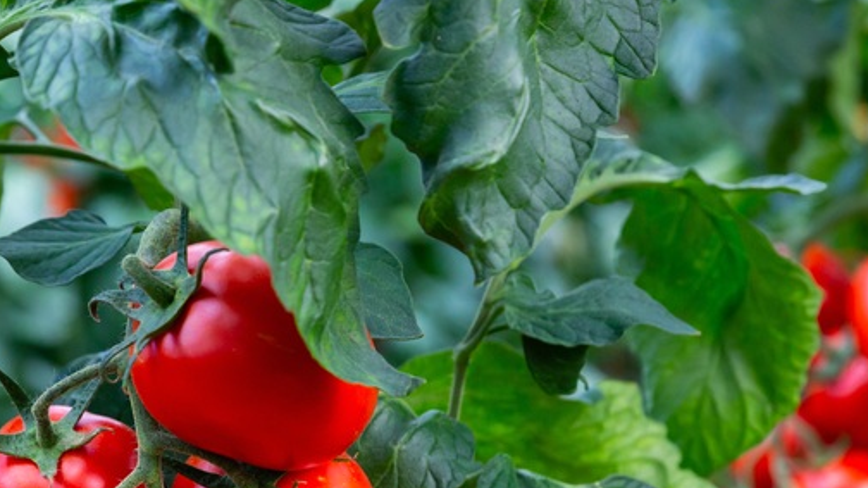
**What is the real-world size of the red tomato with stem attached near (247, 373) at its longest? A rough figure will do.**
approximately 6 centimeters

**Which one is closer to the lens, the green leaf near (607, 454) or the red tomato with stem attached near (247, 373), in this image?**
the red tomato with stem attached

